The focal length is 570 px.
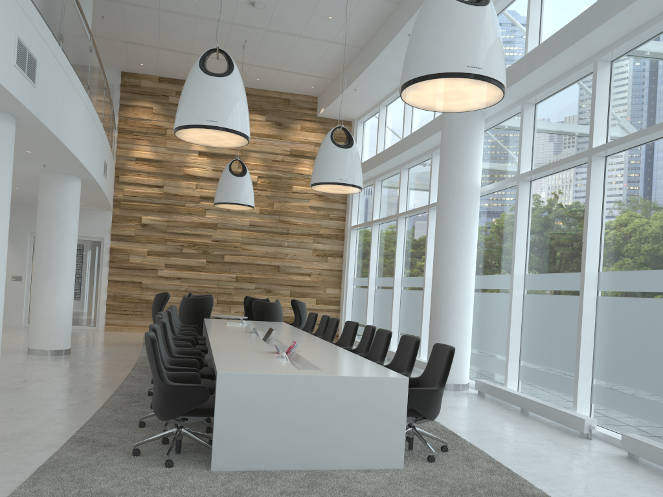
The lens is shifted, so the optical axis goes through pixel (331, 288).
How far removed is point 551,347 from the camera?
737 cm

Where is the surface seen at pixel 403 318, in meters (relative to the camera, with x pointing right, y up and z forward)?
(1.56, -0.65, 12.52)

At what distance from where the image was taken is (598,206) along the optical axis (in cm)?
655

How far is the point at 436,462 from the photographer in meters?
4.80

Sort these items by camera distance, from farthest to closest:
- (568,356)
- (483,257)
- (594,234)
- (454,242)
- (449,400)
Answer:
(483,257) → (454,242) → (449,400) → (568,356) → (594,234)

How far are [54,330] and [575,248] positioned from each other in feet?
26.9

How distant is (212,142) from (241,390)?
3.75 metres

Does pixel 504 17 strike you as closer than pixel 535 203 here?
No

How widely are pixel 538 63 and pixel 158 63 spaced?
10104mm

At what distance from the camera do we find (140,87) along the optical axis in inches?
585

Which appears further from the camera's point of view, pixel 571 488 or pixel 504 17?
pixel 504 17

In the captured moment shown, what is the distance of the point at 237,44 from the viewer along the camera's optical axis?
12669 mm

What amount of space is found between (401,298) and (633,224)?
22.6ft

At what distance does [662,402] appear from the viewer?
5488 millimetres

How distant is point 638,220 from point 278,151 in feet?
36.4

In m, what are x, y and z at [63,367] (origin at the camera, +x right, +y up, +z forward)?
(-3.99, -1.18, 8.54)

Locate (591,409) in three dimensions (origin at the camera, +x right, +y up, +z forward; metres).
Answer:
(2.95, -1.38, 6.53)

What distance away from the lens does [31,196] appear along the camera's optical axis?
510 inches

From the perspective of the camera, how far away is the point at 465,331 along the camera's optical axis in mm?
8726

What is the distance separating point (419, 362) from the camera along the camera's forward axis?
10.6 m

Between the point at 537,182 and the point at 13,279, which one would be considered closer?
the point at 537,182

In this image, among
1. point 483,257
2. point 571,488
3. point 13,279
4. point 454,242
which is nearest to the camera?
point 571,488

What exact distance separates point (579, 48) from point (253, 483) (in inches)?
228
